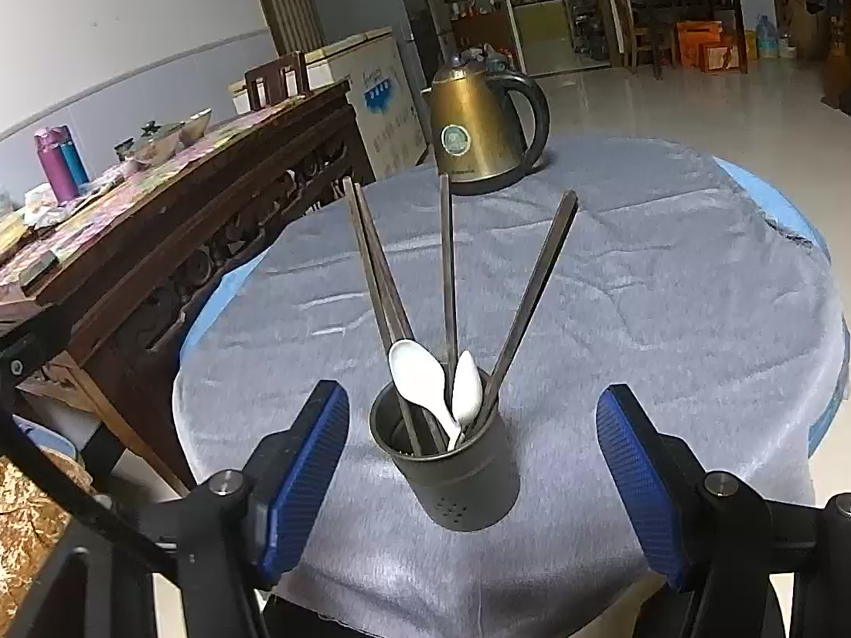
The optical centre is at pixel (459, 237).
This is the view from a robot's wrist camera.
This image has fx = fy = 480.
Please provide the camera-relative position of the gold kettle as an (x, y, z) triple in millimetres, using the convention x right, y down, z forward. 11, -222, 738
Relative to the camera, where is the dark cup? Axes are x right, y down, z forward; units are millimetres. -1, 135, 265
